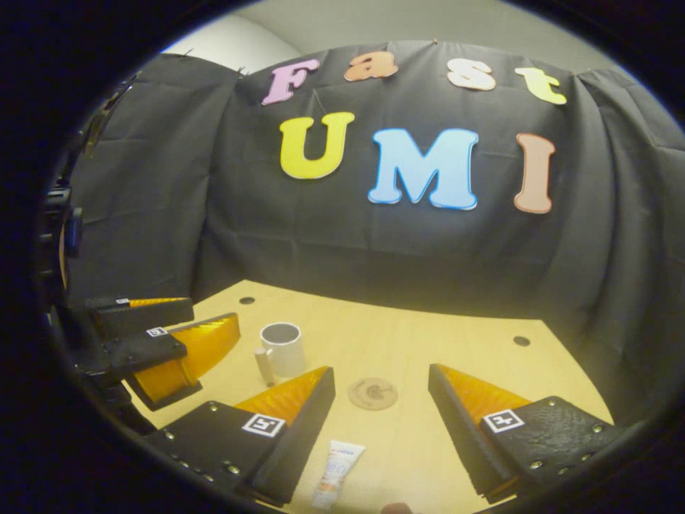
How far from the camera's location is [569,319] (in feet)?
1.718

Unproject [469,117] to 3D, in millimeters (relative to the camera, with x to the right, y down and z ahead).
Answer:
(407, -562, 565)

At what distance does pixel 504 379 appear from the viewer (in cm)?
32.9

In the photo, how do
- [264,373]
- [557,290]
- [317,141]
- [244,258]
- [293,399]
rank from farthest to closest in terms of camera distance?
[244,258] > [317,141] > [557,290] > [264,373] > [293,399]

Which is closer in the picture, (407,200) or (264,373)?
(264,373)

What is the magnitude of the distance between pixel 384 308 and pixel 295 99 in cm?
106.2

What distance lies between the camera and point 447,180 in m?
0.635

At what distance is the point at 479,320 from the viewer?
0.600 meters

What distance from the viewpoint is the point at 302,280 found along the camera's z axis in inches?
35.84

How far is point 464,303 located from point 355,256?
0.427 meters

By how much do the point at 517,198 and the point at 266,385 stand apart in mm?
879

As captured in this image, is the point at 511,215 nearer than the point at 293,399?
No

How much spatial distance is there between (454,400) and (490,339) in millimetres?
559

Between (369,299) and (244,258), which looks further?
(244,258)

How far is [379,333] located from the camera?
561 mm

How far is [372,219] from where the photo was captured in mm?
768

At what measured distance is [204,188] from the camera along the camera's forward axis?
97.0cm

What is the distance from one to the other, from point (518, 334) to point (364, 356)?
0.461m

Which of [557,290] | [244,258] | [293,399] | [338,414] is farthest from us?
[244,258]

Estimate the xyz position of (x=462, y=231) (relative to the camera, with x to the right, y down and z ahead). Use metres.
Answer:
(0.373, -0.094, 0.645)

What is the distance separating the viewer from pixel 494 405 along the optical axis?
0.214 feet

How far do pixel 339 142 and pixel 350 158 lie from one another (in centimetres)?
9.7

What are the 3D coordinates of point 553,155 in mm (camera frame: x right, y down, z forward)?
(704, -425, 462)
